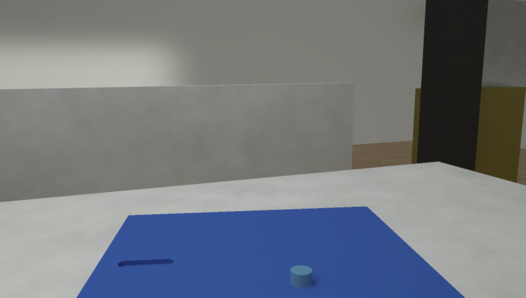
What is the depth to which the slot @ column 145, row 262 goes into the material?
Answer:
~3 millimeters.
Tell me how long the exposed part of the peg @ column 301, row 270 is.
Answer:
~8 millimeters.
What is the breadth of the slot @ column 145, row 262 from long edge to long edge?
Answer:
~9 millimeters.
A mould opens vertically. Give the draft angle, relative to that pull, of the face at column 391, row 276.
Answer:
~90 degrees.
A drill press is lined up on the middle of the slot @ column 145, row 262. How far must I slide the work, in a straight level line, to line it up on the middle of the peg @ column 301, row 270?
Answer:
~102 millimeters.
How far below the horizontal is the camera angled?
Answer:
~10 degrees.
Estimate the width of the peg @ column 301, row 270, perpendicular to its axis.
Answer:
~13 millimeters.
